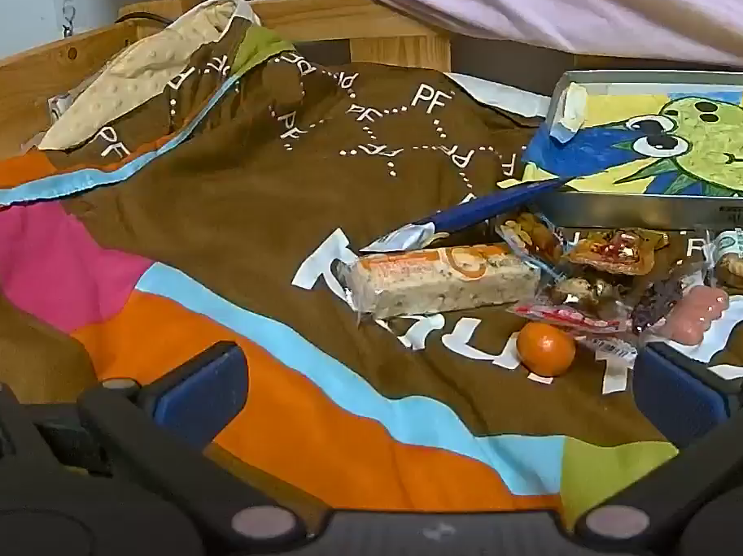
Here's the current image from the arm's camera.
Q1. Does the right side of the frame lie nearer to the small orange near x=547, y=349 than the left side does?
a: yes
b: no
A1. a

Q2. A vertical line starts at the photo's centre and slides sideways. To cross the small orange near x=547, y=349 before reaching a side edge, which way should it slide, left or right?
a: left
b: right
A2. b

